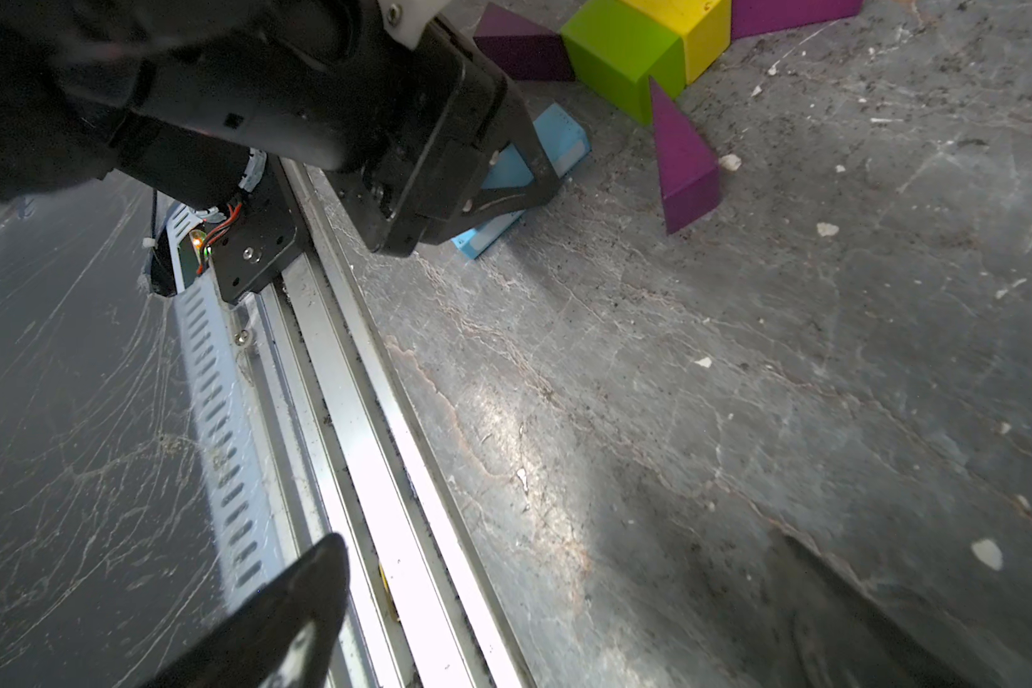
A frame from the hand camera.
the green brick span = 6.6 cm
